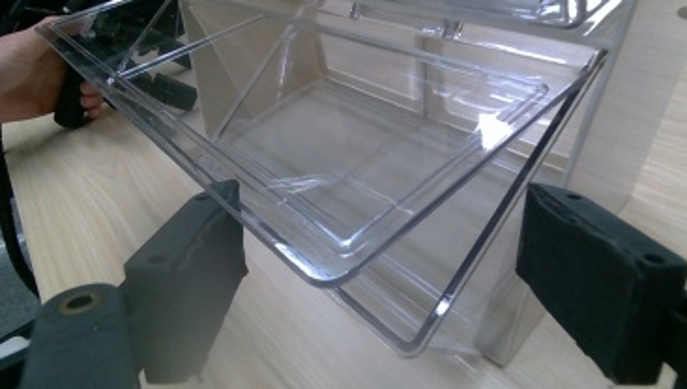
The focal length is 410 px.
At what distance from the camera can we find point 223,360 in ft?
0.66

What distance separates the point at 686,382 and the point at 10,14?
0.49m

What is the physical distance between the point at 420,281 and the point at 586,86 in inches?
5.09

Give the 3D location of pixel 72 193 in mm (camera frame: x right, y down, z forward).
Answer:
(-219, -1, 327)

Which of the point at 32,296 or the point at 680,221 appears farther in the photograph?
the point at 32,296

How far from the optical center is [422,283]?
20.8 centimetres

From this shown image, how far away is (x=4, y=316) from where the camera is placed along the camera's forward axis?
1.14 m

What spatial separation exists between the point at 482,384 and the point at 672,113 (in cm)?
22.5

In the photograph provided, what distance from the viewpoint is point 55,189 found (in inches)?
13.23

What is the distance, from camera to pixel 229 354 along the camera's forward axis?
0.20 m

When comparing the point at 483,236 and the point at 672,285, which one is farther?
the point at 483,236

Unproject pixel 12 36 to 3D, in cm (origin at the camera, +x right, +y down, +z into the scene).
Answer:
(-27.1, -12.9, 32.8)

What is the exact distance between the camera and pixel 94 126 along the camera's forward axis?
0.41 meters

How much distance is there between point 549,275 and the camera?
8.8 centimetres

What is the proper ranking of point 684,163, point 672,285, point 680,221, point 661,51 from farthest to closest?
1. point 684,163
2. point 680,221
3. point 661,51
4. point 672,285

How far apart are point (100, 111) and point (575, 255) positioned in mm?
455

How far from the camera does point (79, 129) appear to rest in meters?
0.41

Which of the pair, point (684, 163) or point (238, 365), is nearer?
point (238, 365)

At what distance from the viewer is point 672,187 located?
0.721 feet

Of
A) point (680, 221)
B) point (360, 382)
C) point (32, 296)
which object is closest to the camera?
point (360, 382)

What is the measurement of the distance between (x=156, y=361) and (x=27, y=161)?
1.343 ft

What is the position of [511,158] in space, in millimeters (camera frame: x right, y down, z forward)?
(107, -23, 257)

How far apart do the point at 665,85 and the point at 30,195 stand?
0.43 m
